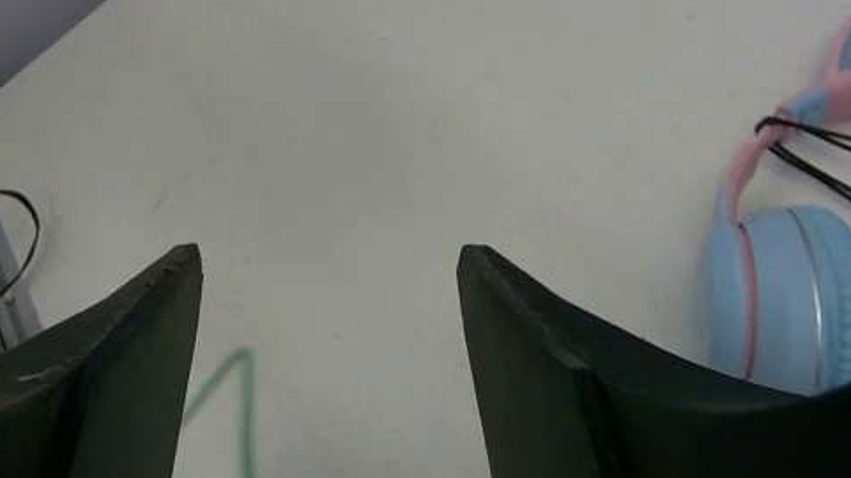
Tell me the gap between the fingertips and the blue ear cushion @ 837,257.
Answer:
~22.7 centimeters
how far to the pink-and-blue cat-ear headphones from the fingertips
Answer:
~21.1 centimeters
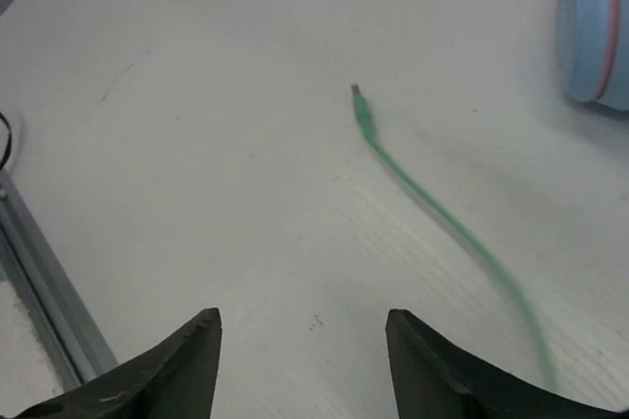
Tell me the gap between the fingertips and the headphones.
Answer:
~18.0 centimeters
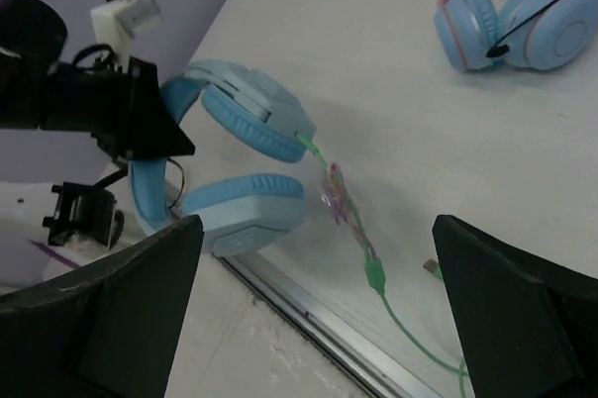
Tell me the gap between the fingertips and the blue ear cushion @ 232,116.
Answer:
~19.9 centimeters
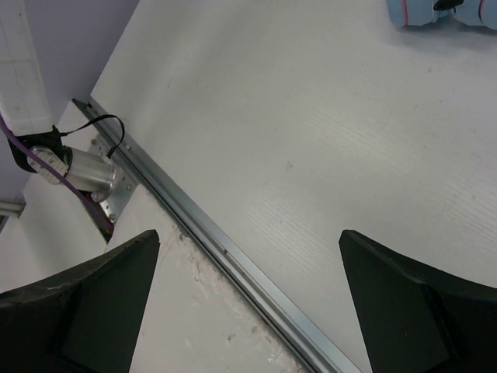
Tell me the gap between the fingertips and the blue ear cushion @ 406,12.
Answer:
~25.7 centimeters
